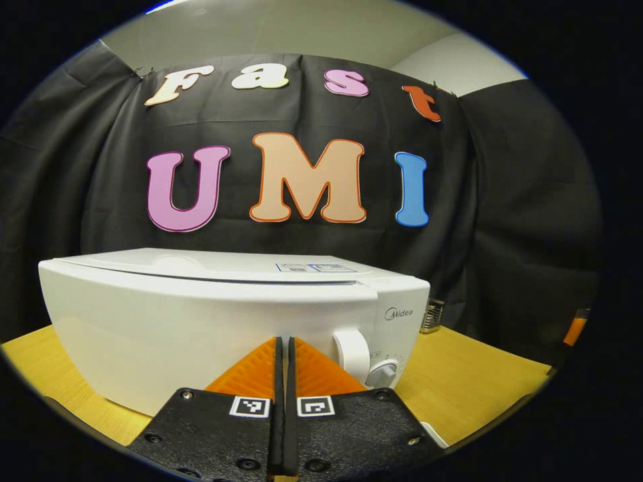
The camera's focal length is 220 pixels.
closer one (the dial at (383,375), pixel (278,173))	the dial at (383,375)
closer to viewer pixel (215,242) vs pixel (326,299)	pixel (326,299)
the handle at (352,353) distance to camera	12.7 centimetres
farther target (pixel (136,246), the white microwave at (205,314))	pixel (136,246)
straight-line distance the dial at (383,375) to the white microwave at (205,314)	16.6 centimetres
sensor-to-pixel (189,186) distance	53.7 centimetres
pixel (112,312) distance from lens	10.0 centimetres
